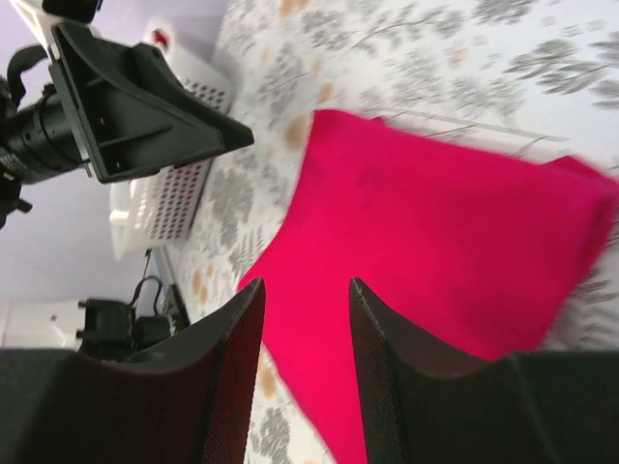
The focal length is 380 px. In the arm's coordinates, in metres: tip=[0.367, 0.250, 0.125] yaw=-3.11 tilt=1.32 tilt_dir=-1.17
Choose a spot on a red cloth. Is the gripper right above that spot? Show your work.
Red cloth: at (474, 241)
Where the gripper would land: (451, 298)
Offset right in the image ≈ 0.016 m
Offset up in the image ≈ 0.029 m
Image right, in the arm's axes = (cos(yaw), sin(yaw)) = (cos(-3.11), sin(-3.11)) = (-1.000, -0.032)
Image up, in the arm's axes = (-sin(yaw), cos(yaw)) = (0.032, -1.000)
Move = offset right × image right + offset up × image up = 0.016 × (-1.000, -0.032) + 0.029 × (0.032, -1.000) = (-0.015, -0.030) m
Goal = tip + move = (0.367, 0.250) + (-0.015, -0.030) = (0.352, 0.220) m
Length of the move = √((-0.015)² + (-0.030)²) = 0.034 m
Lined up (within 0.02 m)? 0.034 ≥ 0.02, so no
